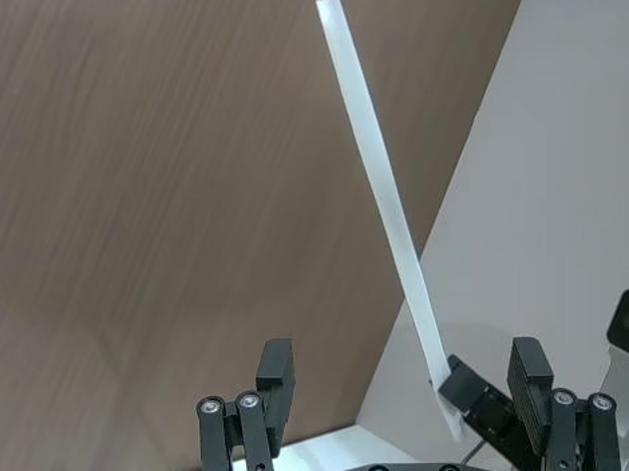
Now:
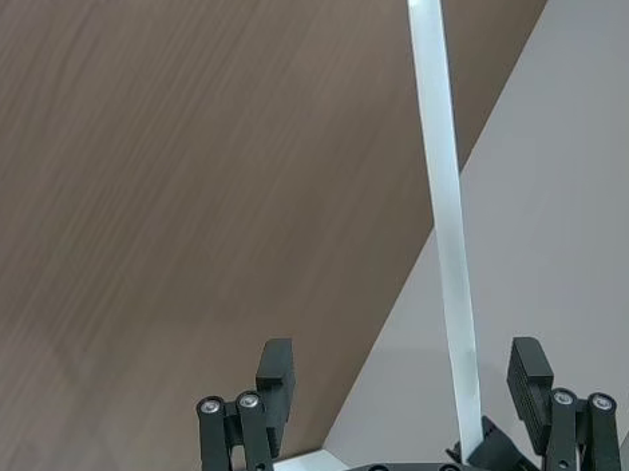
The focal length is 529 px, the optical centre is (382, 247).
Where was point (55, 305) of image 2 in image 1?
[92, 304]
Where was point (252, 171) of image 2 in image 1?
[254, 169]
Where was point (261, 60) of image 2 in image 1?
[250, 66]
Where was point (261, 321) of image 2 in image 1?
[280, 307]
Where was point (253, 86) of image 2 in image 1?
[246, 90]
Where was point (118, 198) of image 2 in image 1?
[135, 204]
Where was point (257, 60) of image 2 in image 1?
[246, 67]
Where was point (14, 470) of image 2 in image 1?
[74, 451]
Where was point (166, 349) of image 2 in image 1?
[195, 338]
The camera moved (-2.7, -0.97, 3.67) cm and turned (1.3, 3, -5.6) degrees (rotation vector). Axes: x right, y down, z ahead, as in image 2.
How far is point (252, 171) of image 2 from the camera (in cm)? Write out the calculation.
In image 1: (254, 169)
Lens distortion: small
Without the rotation = (254, 169) rotated by (-1.3, -3, 5.6) degrees = (233, 167)
Parallax in x = 233 - 252 = -19 px
Pixels from centre = 233 - 382 = -149 px
Depth = (focal length * move right - pixels from centre * move ahead) / parallax = (529 * (-2.7) - (-149) * 3.67) / (-19) = (-1428.3 - (-546.83)) / (-19) = -881.47 / (-19) = 46.4 cm
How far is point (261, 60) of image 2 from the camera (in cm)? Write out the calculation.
In image 1: (250, 66)
Lens distortion: small
Without the rotation = (250, 66) rotated by (-1.3, -3, 5.6) degrees = (239, 64)
Parallax in x = 239 - 261 = -22 px
Pixels from centre = 239 - 382 = -143 px
Depth = (focal length * move right - pixels from centre * move ahead) / parallax = (529 * (-2.7) - (-143) * 3.67) / (-22) = (-1428.3 - (-524.81)) / (-22) = -903.49 / (-22) = 41.1 cm
